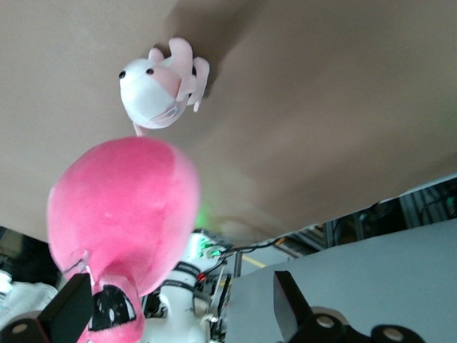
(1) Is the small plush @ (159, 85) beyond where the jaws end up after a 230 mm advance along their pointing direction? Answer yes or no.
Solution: Yes.
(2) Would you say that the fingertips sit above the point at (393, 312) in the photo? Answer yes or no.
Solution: Yes.
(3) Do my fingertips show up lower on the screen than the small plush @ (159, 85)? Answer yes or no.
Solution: Yes.
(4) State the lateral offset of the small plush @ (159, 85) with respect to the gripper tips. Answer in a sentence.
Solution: The left-right offset of the small plush @ (159, 85) with respect to the end effector is 5.2 cm left.
